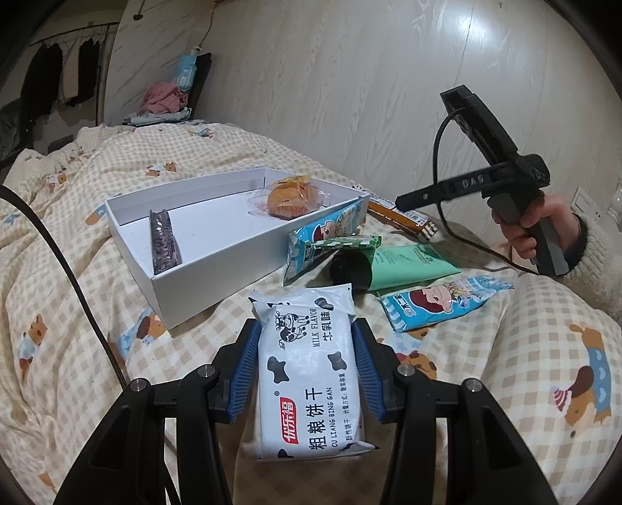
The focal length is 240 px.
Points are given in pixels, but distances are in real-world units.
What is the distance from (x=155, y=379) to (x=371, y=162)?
906 mm

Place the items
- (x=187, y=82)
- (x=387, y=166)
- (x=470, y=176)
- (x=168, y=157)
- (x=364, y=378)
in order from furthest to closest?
1. (x=187, y=82)
2. (x=387, y=166)
3. (x=168, y=157)
4. (x=470, y=176)
5. (x=364, y=378)

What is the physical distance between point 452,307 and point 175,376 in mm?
197

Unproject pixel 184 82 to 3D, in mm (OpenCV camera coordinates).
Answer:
(-791, -1196, 1064)

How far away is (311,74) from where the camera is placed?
0.787 m

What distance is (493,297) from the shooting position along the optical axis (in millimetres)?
156

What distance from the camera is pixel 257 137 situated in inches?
23.83

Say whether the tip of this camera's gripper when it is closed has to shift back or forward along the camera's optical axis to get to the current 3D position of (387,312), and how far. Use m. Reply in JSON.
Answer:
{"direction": "forward", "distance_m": 0.035}

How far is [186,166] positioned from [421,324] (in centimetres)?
51.0

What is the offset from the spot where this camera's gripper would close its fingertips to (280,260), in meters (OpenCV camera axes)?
(-0.019, -0.039, 0.057)

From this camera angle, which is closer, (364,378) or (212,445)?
(212,445)

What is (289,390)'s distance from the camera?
89 mm

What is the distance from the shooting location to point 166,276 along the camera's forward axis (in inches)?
4.33

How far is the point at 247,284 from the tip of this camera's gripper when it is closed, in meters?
0.057

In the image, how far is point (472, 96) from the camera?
13.9 cm

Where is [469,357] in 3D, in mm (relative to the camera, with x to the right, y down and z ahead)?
(105, 60, 119)

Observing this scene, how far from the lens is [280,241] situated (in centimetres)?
17.8

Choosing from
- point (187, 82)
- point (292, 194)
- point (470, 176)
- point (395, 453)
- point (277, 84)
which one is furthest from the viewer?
point (187, 82)

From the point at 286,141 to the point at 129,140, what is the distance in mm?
755

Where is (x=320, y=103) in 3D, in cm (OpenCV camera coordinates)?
(6.2, -67.4, 83.1)

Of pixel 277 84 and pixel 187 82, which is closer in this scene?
pixel 277 84

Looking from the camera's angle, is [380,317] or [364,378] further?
[380,317]

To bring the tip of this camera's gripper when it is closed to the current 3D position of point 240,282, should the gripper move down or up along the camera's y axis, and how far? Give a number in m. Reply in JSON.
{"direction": "up", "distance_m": 0.023}

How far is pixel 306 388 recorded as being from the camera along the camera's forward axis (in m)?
0.089

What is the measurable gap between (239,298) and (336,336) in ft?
0.242

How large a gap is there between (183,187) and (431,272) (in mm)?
311

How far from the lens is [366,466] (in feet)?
0.260
